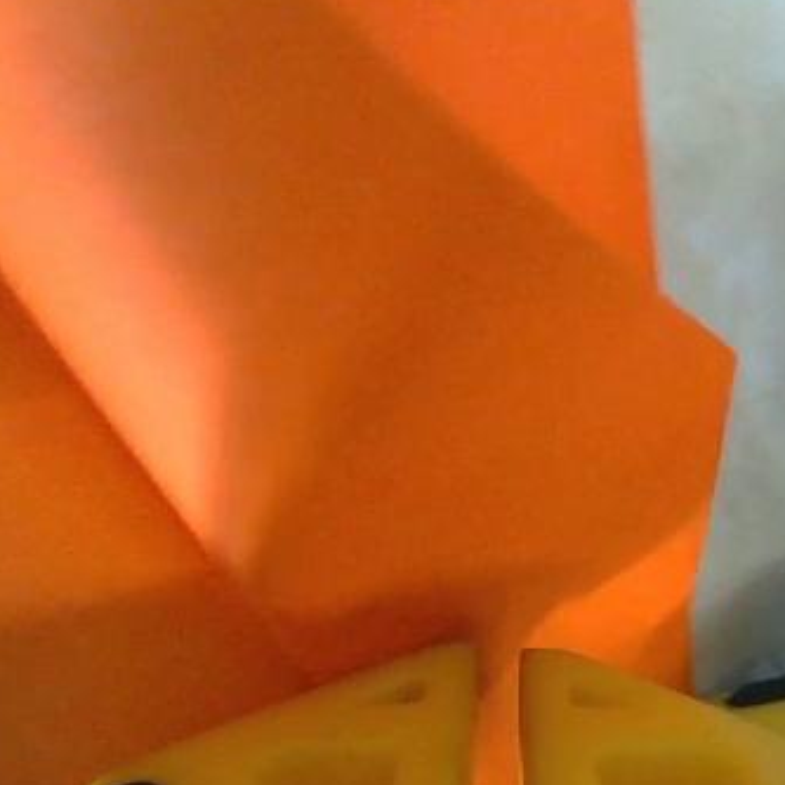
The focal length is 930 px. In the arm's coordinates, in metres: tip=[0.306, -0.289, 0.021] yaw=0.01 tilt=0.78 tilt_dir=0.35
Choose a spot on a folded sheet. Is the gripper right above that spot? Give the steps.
Folded sheet: at (227, 253)
Spot straight below the gripper: (497, 691)
Error right in the picture ≈ -0.026 m
Error up in the picture ≈ 0.046 m
Picture right, in the arm's axes = (cos(yaw), sin(yaw)) = (cos(0.01), sin(0.01)) = (1.000, 0.010)
Picture up, in the arm's axes = (-sin(yaw), cos(yaw)) = (-0.010, 1.000)
Move = error right * picture right + error up * picture up = -0.026 * (1.000, 0.010) + 0.046 * (-0.010, 1.000) = (-0.026, 0.046) m
Target = tip + move = (0.306, -0.289) + (-0.026, 0.046) = (0.280, -0.243) m
Distance to move = sqrt((-0.026)^2 + 0.046^2) = 0.053 m
Lined up (within 0.02 m)? 0.053 >= 0.02, so no
